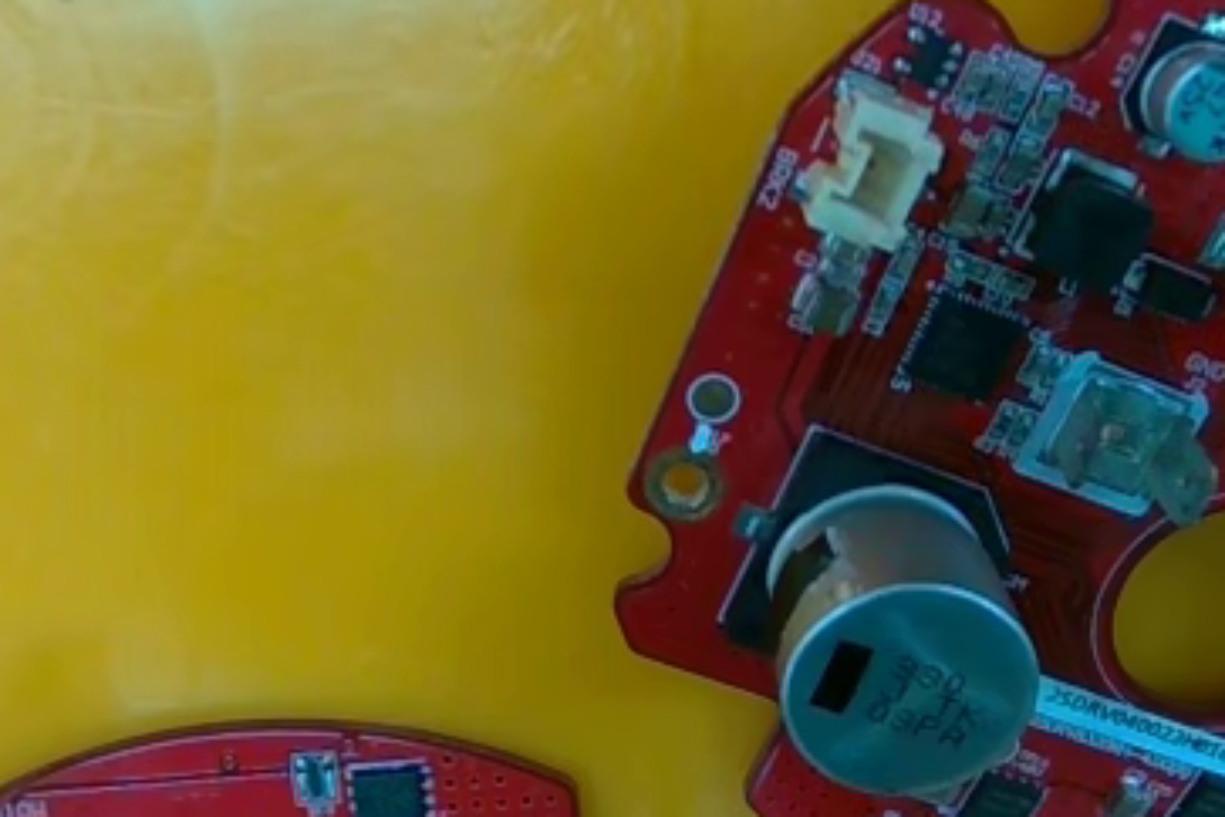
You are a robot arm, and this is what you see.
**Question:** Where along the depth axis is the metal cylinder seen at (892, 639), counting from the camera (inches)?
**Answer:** 3.2 in

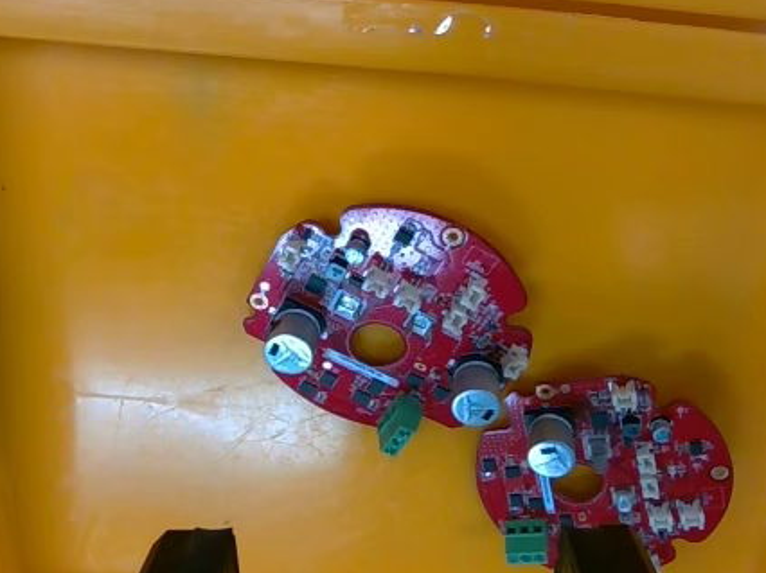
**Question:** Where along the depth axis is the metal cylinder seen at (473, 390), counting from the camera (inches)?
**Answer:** 9.0 in

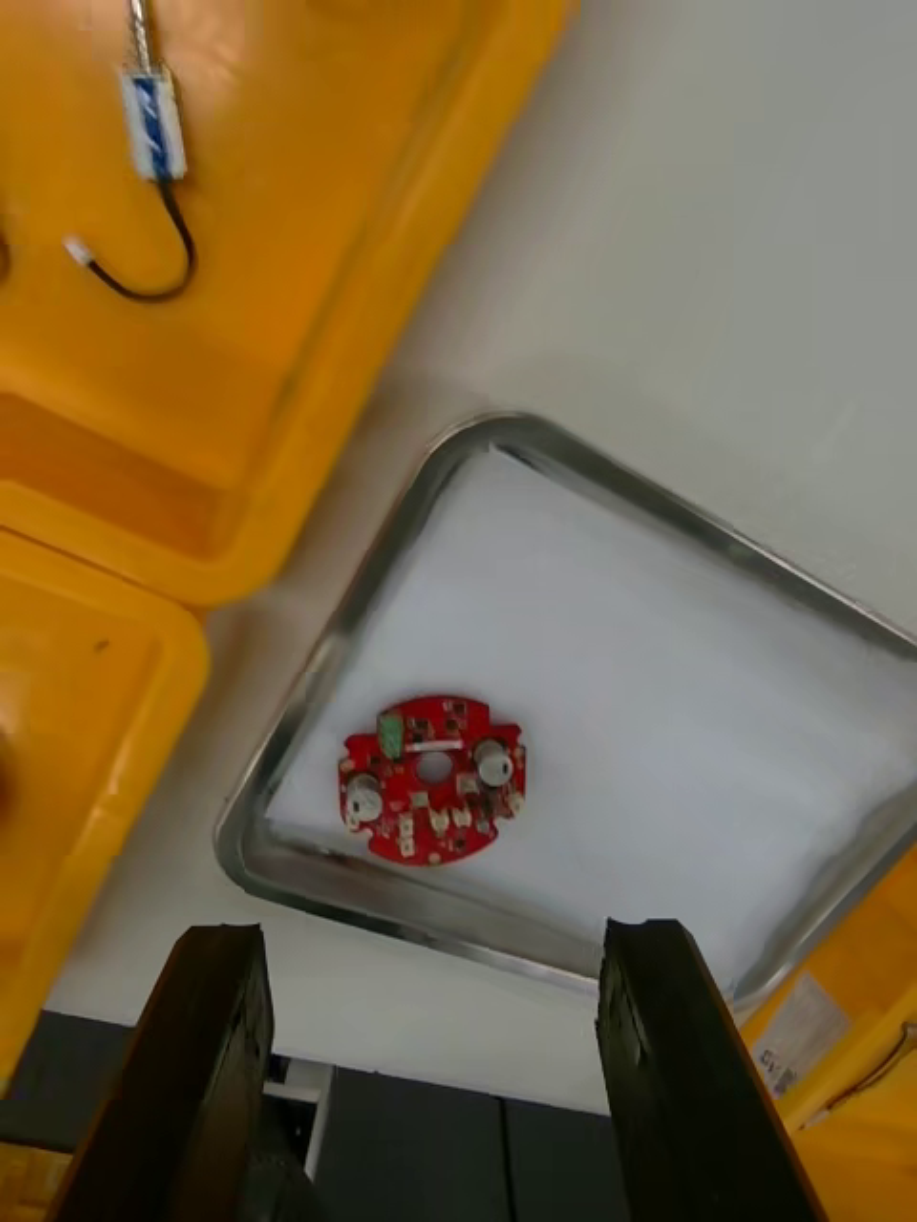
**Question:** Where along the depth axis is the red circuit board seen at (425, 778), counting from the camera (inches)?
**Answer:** 14.4 in

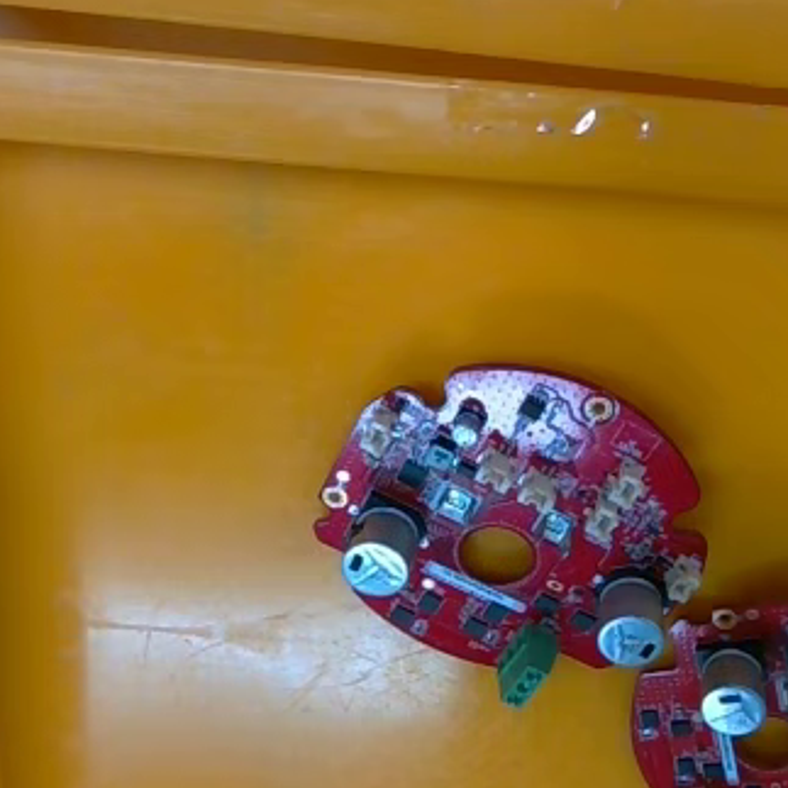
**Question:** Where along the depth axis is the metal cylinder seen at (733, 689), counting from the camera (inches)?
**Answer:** 9.3 in

